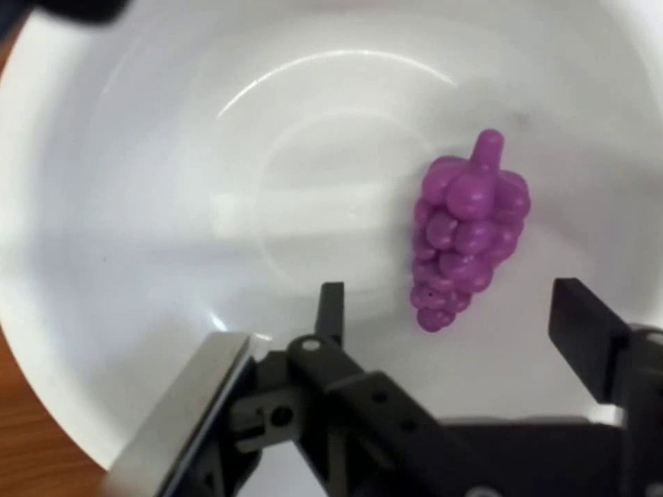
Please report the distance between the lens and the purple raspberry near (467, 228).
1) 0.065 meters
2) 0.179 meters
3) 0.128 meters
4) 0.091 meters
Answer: 2)
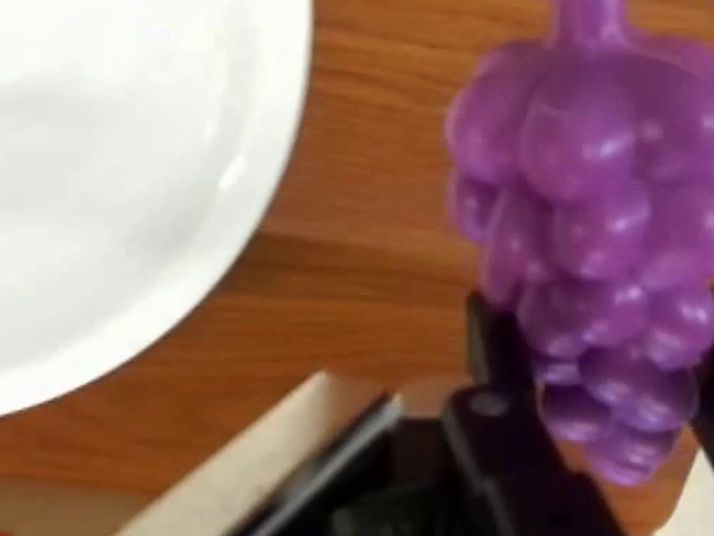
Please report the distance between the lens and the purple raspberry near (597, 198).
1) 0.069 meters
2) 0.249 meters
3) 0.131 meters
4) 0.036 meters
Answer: 3)
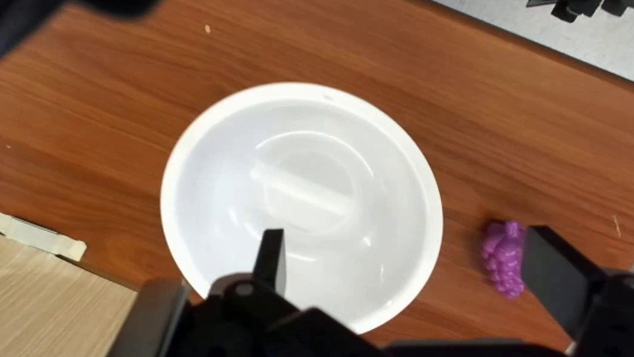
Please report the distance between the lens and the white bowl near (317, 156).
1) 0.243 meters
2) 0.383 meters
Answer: 2)
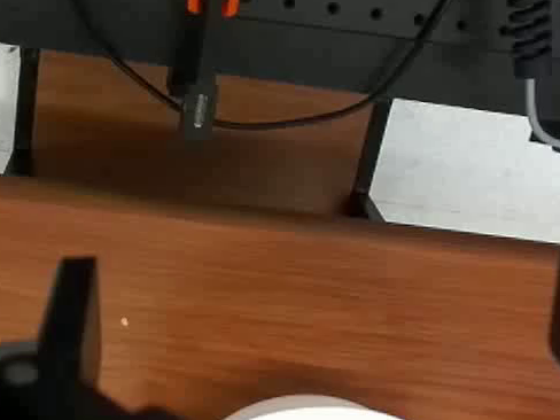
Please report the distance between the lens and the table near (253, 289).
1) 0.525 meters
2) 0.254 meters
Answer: 1)
